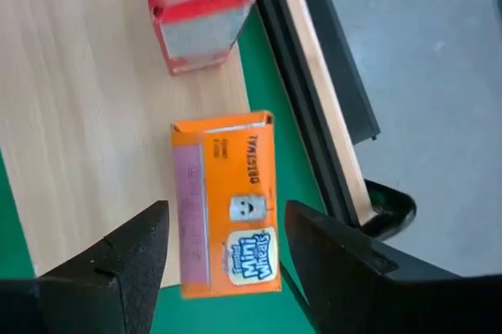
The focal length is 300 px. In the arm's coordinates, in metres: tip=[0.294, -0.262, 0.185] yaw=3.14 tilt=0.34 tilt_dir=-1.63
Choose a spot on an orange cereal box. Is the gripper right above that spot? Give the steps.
Orange cereal box: at (227, 203)
Where the gripper would land: (233, 214)
Error right in the picture ≈ -0.003 m
Error up in the picture ≈ 0.004 m
Picture right, in the arm's axes = (cos(yaw), sin(yaw)) = (cos(3.14), sin(3.14)) = (-1.000, 0.002)
Picture up, in the arm's axes = (-sin(yaw), cos(yaw)) = (-0.002, -1.000)
Move = error right × picture right + error up × picture up = -0.003 × (-1.000, 0.002) + 0.004 × (-0.002, -1.000) = (0.003, -0.004) m
Goal = tip + move = (0.294, -0.262) + (0.003, -0.004) = (0.297, -0.266) m
Length of the move = √(0.003² + (-0.004)²) = 0.005 m
Lined up (within 0.02 m)? 0.005 < 0.02, so yes
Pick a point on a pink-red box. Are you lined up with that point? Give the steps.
Pink-red box: at (195, 33)
Where the gripper would land: (233, 214)
Error right in the picture ≈ -0.015 m
Error up in the picture ≈ 0.076 m
Picture right, in the arm's axes = (cos(yaw), sin(yaw)) = (cos(3.14), sin(3.14)) = (-1.000, 0.002)
Picture up, in the arm's axes = (-sin(yaw), cos(yaw)) = (-0.002, -1.000)
Move = error right × picture right + error up × picture up = -0.015 × (-1.000, 0.002) + 0.076 × (-0.002, -1.000) = (0.015, -0.076) m
Goal = tip + move = (0.294, -0.262) + (0.015, -0.076) = (0.309, -0.338) m
Length of the move = √(0.015² + (-0.076)²) = 0.077 m
Lined up (within 0.02 m)? 0.077 ≥ 0.02, so no
